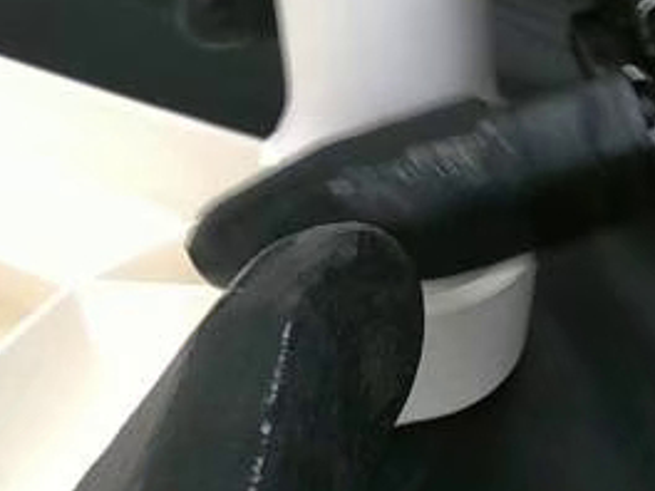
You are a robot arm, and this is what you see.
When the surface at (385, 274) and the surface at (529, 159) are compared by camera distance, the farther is the surface at (529, 159).
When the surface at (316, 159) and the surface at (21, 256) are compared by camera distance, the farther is the surface at (21, 256).
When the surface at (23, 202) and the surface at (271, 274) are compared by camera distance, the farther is the surface at (23, 202).
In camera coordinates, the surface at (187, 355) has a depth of 3.0 inches.
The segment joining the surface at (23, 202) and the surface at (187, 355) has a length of 6.7 inches.
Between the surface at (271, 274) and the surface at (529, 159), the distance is 2.5 inches.
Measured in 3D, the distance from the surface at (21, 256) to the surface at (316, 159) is 4.1 inches.
